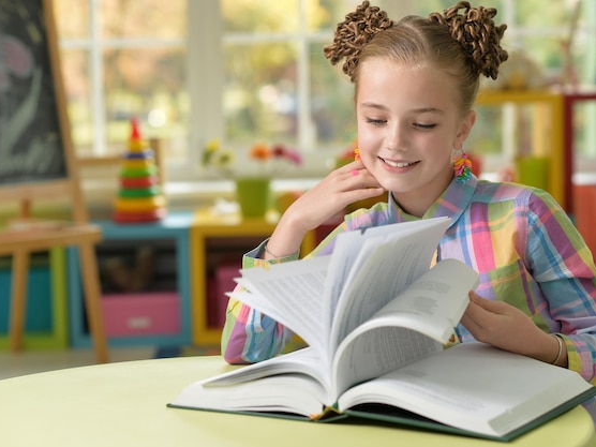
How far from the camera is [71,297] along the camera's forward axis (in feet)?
12.0

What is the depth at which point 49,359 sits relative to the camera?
3.46 m

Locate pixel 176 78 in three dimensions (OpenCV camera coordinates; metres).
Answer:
(-0.47, -0.56, 4.17)

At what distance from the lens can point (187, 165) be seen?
4.20 metres

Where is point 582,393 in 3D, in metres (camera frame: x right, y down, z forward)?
(0.28, 0.17, 1.04)

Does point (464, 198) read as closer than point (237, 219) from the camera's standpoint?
Yes

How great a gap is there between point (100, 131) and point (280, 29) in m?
0.80

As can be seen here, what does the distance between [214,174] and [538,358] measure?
312cm

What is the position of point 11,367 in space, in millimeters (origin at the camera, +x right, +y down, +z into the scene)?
(-885, 443, 3330)

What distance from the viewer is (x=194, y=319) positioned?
362 centimetres

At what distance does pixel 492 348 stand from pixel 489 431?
23 centimetres

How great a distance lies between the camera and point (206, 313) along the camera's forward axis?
12.0 feet

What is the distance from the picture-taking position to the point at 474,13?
1314 millimetres

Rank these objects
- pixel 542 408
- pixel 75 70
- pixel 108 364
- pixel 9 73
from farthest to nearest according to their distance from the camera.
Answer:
pixel 75 70 > pixel 9 73 > pixel 108 364 > pixel 542 408

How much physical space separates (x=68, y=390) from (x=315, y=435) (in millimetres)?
334

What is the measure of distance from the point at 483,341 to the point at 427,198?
28 centimetres

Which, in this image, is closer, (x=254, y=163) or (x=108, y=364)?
(x=108, y=364)

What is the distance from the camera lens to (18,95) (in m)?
3.34

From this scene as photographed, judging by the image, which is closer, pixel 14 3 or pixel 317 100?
pixel 14 3

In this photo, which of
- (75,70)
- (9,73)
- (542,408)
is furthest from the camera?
(75,70)

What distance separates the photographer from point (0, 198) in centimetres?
324

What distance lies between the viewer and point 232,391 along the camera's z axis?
3.54 feet

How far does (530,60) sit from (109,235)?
153cm
